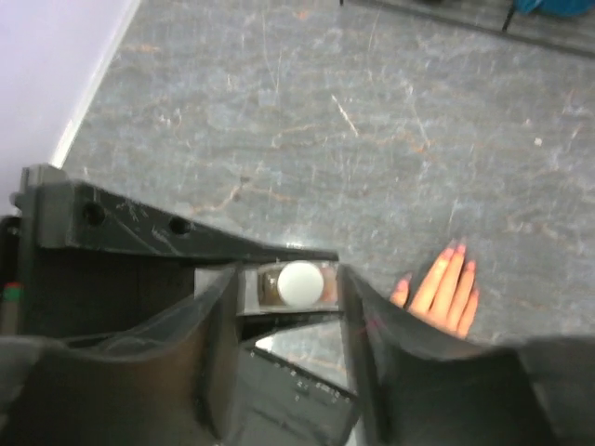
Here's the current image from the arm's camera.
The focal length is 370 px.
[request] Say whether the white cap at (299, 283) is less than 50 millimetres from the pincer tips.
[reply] yes
